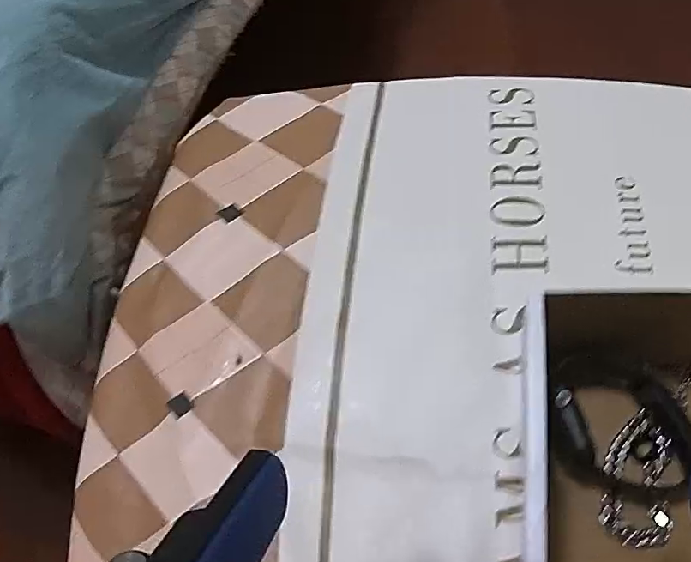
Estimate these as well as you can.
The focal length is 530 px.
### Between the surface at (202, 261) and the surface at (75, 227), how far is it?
4.1 in

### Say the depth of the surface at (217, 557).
3.3 in

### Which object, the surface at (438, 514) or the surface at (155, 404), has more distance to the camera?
The surface at (155, 404)

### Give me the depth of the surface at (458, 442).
8.7 in

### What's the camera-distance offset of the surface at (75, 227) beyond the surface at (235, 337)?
1.9 in

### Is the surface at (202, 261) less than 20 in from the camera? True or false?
True

